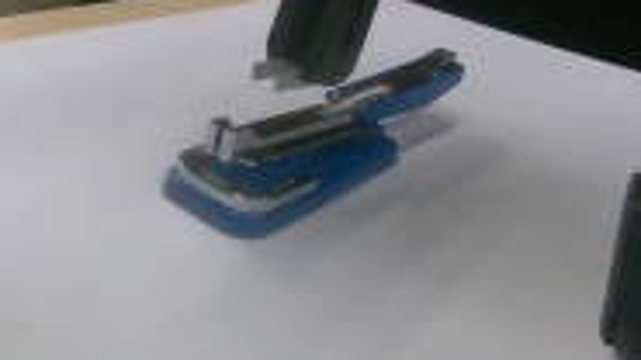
The depth at point column 36, row 233 is 29.0 cm.
The depth of point column 74, row 347 is 24.1 cm.
Measured in 3D, the distance from point column 36, row 233 to point column 320, row 188 is 13.0 cm.
